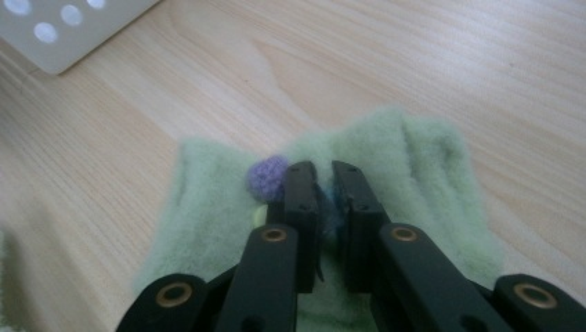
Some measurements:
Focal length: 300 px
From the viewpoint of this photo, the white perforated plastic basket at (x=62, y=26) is 15 centimetres away.
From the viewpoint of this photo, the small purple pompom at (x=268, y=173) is 10 centimetres away.
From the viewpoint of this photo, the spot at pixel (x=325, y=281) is 9 centimetres away.
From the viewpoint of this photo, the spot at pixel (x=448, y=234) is 9 centimetres away.
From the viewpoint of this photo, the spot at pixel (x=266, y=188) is 10 centimetres away.
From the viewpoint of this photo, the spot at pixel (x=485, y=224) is 11 centimetres away.
